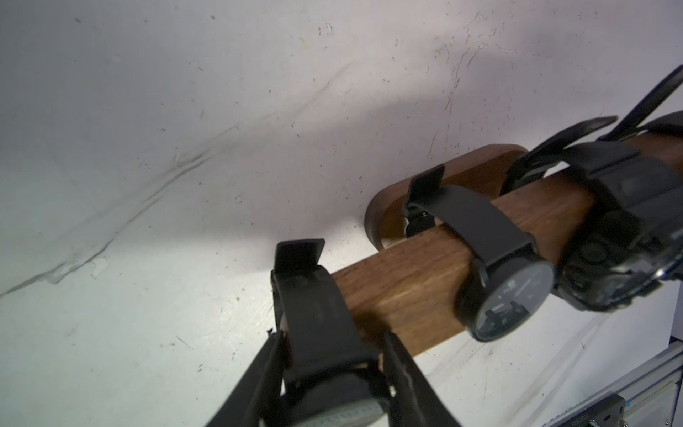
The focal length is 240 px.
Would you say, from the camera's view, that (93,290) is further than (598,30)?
No

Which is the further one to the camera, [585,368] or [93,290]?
[585,368]

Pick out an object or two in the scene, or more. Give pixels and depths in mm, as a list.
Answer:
- stand (406, 292): 85 mm
- black watch (318, 317): 74 mm

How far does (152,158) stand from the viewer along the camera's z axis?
0.127m

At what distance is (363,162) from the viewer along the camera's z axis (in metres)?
0.167

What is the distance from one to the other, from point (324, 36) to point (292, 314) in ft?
0.487

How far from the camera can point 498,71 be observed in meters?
0.196

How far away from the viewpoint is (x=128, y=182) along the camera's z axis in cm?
12.5

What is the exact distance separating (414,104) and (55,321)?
24.3 centimetres

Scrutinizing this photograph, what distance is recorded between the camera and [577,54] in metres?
0.224

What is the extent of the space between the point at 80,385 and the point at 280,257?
0.480 feet

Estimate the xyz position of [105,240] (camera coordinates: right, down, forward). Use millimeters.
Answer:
(-120, 14, 125)

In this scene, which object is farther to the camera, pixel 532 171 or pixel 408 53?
pixel 408 53

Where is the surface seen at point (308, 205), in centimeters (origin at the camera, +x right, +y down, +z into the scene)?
(-1.8, -0.3, 15.8)

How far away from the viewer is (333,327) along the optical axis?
0.072 metres

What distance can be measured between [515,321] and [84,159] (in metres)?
0.210

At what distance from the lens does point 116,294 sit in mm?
130

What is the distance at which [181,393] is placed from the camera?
149 mm
